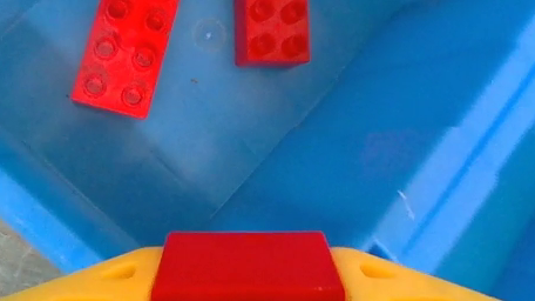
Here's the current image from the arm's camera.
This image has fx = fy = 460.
fingertip-to-red brick at pixel column 246, row 293 distance: 2.4 cm
